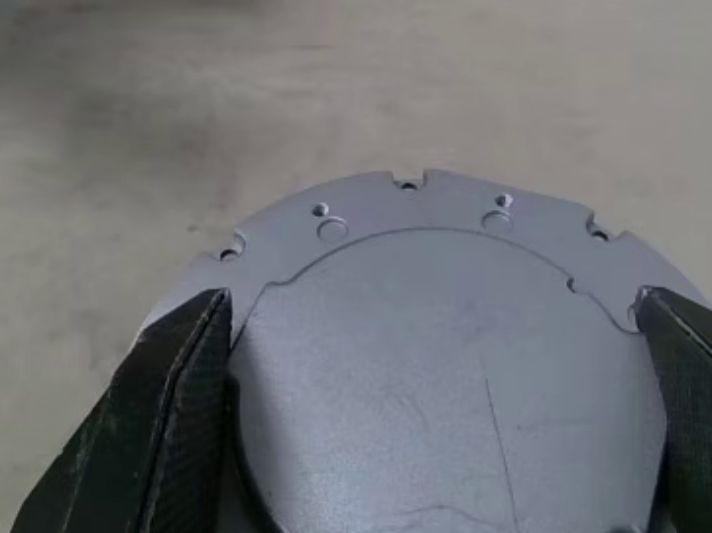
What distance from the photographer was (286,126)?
184 mm

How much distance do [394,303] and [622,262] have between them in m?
0.035

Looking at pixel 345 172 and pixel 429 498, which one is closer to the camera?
pixel 429 498

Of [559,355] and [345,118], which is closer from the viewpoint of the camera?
[559,355]

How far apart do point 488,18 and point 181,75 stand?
0.084 metres

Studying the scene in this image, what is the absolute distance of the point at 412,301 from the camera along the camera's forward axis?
10.6 centimetres

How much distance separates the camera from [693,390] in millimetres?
89

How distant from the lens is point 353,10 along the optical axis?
211mm

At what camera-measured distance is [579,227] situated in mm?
117

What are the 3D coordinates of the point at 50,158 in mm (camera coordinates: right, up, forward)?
(-70, 25, 176)

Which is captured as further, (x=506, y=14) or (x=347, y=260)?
(x=506, y=14)

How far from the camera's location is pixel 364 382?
98 millimetres

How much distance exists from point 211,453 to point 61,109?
0.126 meters

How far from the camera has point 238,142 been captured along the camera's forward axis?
7.11 inches

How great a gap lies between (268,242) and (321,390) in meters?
0.028

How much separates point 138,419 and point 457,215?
0.059 metres

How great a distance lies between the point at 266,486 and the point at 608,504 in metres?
0.038

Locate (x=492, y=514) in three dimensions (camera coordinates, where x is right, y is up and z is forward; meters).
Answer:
(0.015, -0.027, 0.087)

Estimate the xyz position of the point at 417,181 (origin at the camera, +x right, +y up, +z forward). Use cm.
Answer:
(1.0, 1.4, 12.4)

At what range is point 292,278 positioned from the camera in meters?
0.110

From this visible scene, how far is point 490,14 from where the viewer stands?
21.0cm
